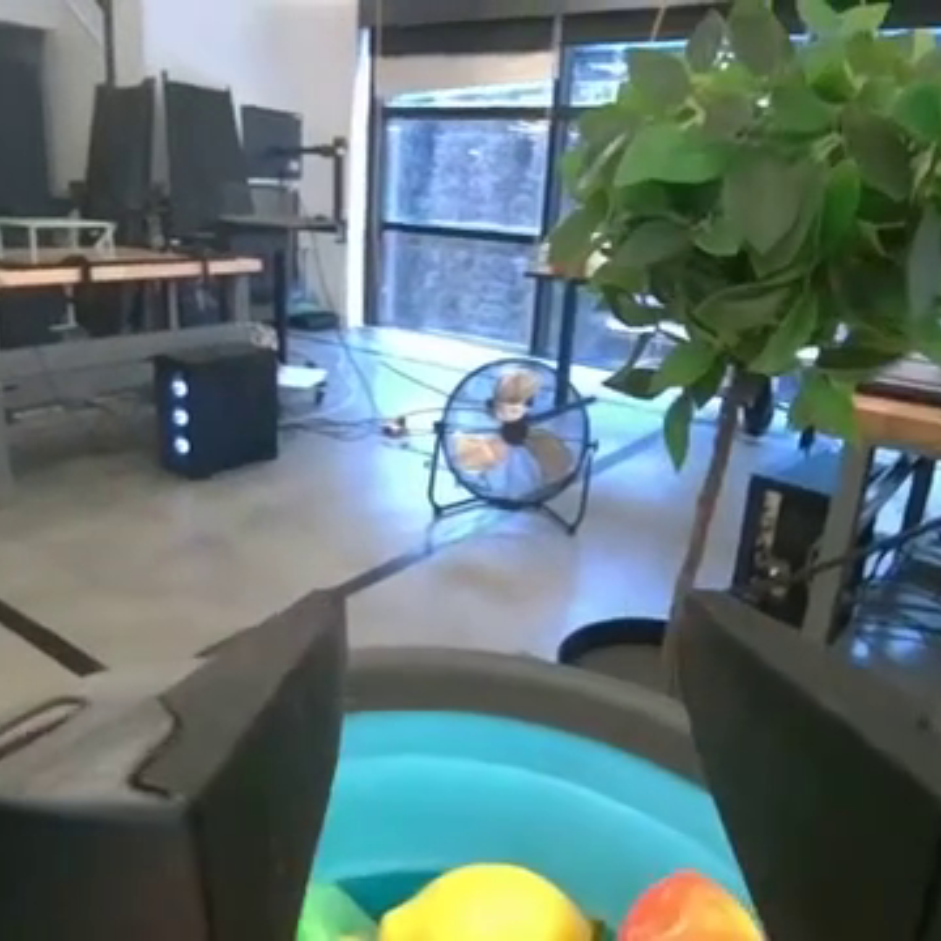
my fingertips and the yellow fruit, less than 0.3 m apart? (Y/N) Y
